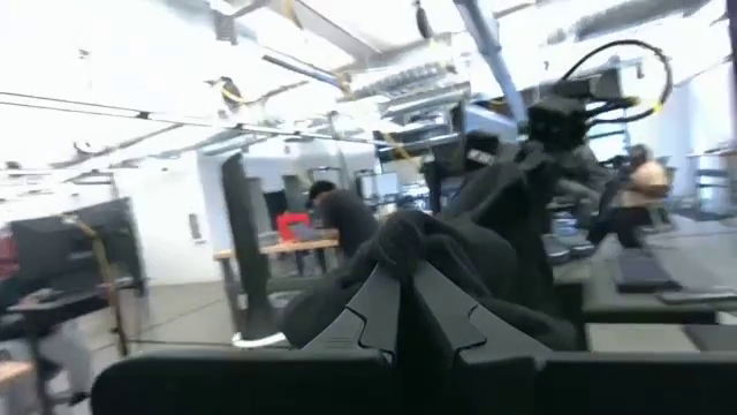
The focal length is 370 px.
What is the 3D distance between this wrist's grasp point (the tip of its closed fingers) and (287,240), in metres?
3.304

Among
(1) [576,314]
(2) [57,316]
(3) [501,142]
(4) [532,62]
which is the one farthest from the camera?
(4) [532,62]

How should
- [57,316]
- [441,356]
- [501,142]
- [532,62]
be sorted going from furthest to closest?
[532,62]
[57,316]
[501,142]
[441,356]

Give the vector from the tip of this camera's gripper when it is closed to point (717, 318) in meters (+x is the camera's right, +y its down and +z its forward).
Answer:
(0.798, 0.231, 0.751)

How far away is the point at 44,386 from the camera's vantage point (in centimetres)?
252.2

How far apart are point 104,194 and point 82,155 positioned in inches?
17.97

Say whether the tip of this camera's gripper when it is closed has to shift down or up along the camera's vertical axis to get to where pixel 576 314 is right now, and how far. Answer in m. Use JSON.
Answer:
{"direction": "down", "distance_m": 0.264}

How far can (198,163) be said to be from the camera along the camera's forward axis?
15.961 feet

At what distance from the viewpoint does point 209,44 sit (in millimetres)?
3634

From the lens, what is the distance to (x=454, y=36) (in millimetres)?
4213

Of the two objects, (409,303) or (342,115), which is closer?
(409,303)

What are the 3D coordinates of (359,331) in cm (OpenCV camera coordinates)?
(-0.2, 2.0, 6.4)

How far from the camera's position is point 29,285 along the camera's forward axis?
2.638m

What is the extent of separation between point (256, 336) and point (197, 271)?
10.129 feet

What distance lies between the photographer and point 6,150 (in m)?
3.381

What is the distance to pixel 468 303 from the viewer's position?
0.241 ft

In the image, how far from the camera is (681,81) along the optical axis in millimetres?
3890

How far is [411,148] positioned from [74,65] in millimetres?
3649

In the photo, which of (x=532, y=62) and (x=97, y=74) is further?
(x=532, y=62)

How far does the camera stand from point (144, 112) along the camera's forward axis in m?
4.082

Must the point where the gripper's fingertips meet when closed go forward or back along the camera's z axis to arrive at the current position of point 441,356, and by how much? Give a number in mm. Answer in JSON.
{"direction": "back", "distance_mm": 40}

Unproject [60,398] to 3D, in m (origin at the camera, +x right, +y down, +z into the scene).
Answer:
(-2.176, 1.307, 2.583)

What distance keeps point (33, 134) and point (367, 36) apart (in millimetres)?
3515

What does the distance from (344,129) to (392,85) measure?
2.685ft

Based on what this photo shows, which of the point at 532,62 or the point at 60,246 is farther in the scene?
the point at 532,62

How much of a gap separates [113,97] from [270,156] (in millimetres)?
1743

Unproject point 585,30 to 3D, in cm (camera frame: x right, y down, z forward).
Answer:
(239.6, -202.2, 413.1)
